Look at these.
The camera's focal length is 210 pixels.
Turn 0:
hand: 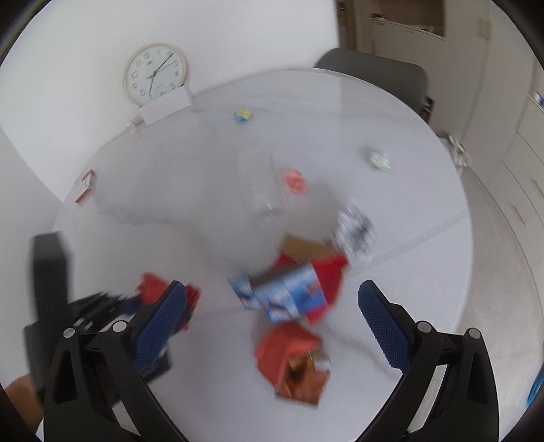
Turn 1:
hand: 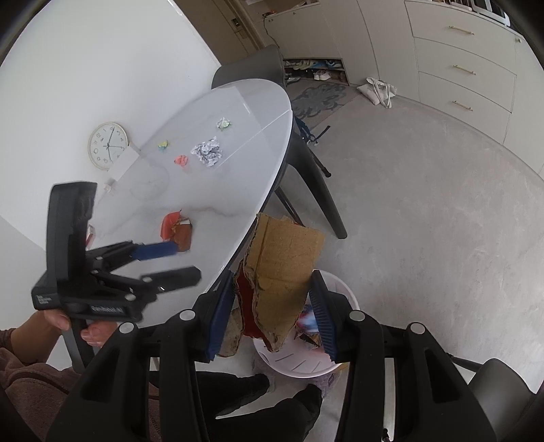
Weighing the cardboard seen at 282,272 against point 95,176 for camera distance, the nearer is the cardboard seen at 282,272.
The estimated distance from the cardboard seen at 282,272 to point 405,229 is 102.0 cm.
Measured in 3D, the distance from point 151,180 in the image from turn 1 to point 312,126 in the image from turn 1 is 140.7 cm.
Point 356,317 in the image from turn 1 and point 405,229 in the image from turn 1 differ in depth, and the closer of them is point 356,317 in the image from turn 1.
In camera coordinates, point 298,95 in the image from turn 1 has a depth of 200.0 cm.
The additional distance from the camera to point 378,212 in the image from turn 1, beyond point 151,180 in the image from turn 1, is 39.8 cm.
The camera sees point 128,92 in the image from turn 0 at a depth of 53.5 cm.
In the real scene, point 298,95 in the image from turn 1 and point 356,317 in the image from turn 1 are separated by 242.4 cm, point to point.
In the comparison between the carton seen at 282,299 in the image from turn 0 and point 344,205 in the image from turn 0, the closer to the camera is the carton seen at 282,299 in the image from turn 0.
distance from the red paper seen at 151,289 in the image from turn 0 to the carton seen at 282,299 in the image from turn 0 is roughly 13.3 cm
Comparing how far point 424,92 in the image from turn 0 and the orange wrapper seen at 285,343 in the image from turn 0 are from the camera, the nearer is the orange wrapper seen at 285,343 in the image from turn 0.
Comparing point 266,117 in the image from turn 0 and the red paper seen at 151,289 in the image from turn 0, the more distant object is point 266,117 in the image from turn 0.
